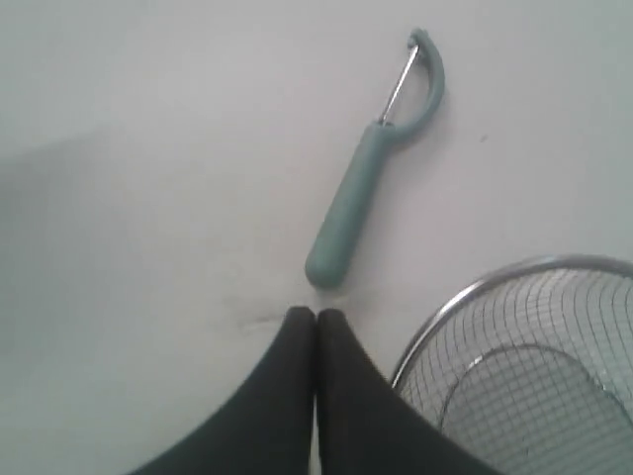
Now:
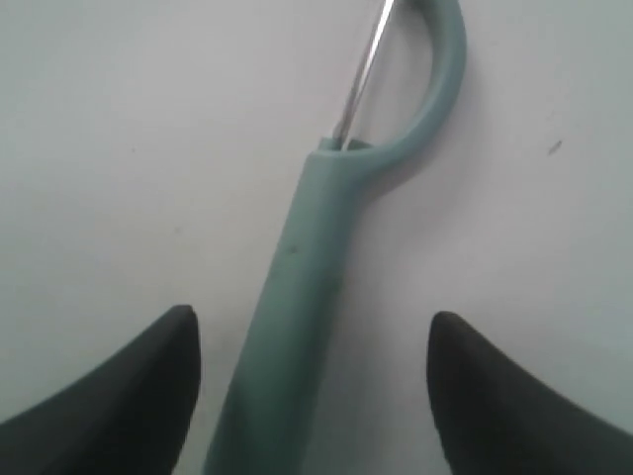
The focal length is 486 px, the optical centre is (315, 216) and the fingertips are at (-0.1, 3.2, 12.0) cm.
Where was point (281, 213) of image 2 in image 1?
[347, 152]
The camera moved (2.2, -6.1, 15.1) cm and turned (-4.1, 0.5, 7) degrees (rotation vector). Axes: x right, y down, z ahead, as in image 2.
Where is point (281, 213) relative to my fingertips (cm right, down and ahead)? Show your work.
Same point in image 1: (347, 152)
Lens distortion: small
With the camera's turn undone = (347, 152) rotated by (4.1, -0.5, -7) degrees = (333, 113)
Disparity in y = 113 - 213 = -100 px
Pixels from centre = 113 - 216 = -103 px
Depth = (focal length * move down - pixels from centre * move ahead) / disparity = (486 * (-6.1) - (-103) * 15.1) / (-100) = (-2964.6 - (-1555.3)) / (-100) = -1409.3 / (-100) = 14.1 cm
Right of the camera = (x - centre x) * depth / focal length = (281 - 315) * 14.1 / 486 = -1.0 cm
Down from the camera = (y - centre y) * depth / focal length = (213 - 216) * 14.1 / 486 = -0.1 cm
From the fingertips = (right, down, depth) - fingertips = (-1.0, -0.1, 14.1) - (-0.1, 3.2, 12.0) = (-0.9, -3.3, 2.1) cm
Would the fingertips close on that exact spot? no
